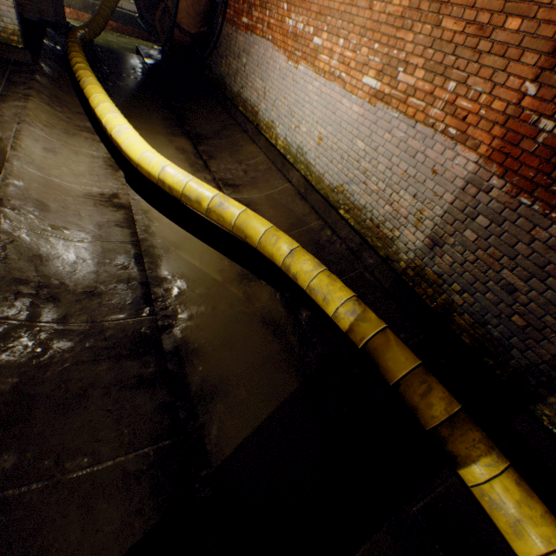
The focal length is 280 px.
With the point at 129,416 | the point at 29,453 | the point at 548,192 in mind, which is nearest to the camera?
the point at 29,453

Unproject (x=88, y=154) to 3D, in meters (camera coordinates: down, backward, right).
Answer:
(-2.13, -4.79, -3.27)

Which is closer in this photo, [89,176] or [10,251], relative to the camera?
[10,251]

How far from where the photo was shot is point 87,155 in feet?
15.6

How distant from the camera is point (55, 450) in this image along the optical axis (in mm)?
1887

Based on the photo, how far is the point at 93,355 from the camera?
8.06ft

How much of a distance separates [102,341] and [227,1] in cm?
940

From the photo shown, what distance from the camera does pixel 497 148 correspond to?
2789 millimetres

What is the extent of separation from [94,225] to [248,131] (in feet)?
16.2

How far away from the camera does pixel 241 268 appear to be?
13.6 feet

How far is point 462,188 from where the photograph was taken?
3115 millimetres

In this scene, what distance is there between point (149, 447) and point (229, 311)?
5.44ft

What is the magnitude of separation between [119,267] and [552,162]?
448cm

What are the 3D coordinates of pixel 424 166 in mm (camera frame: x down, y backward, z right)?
(-1388, -3457, 1820)

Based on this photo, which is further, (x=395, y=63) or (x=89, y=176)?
(x=89, y=176)

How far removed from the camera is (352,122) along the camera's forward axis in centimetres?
435

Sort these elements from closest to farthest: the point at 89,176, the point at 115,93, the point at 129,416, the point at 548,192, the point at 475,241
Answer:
the point at 129,416
the point at 548,192
the point at 475,241
the point at 89,176
the point at 115,93

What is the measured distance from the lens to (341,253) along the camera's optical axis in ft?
14.6

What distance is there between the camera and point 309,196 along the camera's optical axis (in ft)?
17.4

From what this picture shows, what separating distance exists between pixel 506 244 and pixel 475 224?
0.37 metres

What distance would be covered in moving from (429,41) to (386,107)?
773 millimetres

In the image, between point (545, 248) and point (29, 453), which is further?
point (545, 248)

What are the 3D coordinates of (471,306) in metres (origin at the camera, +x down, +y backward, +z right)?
(0.32, -3.19, 2.21)
